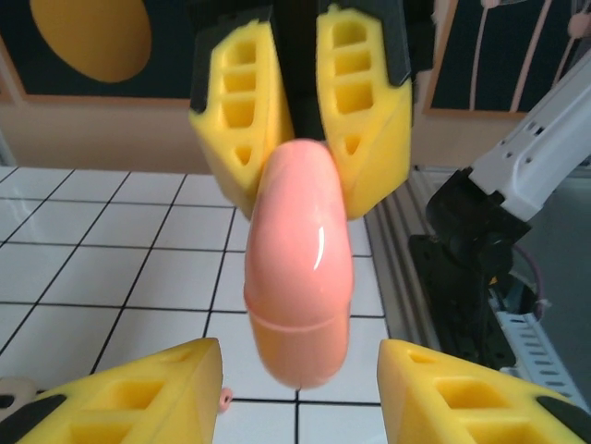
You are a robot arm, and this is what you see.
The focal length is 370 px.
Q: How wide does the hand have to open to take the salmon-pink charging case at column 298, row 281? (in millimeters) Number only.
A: 20
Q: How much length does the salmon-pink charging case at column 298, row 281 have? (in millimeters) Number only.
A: 60
